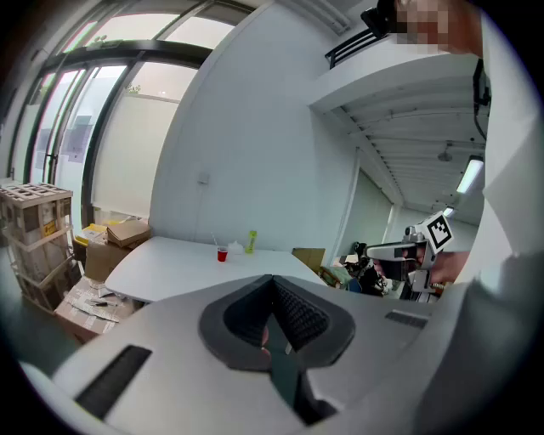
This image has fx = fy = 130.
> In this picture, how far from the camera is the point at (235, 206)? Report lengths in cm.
That's 103.9 cm.
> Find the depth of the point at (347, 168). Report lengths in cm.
Depth: 167.4 cm.
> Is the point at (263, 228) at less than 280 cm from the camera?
Yes
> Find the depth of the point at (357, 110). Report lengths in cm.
Its depth is about 120.4 cm.
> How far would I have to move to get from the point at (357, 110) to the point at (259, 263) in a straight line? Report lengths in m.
2.112 m
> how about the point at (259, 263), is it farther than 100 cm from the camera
No
